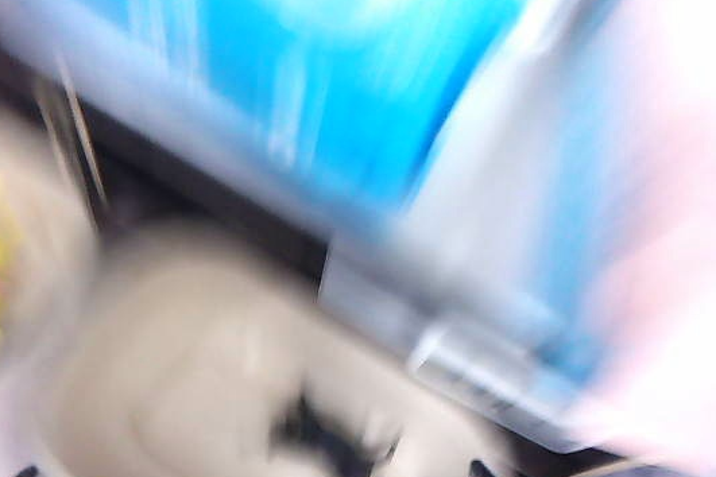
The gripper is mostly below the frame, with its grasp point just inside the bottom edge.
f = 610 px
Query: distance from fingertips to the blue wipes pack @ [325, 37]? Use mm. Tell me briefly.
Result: approx 135 mm
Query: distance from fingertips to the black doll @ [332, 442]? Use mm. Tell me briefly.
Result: approx 199 mm
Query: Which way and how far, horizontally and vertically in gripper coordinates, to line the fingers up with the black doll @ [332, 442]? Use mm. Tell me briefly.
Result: You'd move 12 mm right and 149 mm down.
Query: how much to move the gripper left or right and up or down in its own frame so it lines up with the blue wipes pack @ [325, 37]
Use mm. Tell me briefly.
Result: It's 8 mm right and 36 mm up.
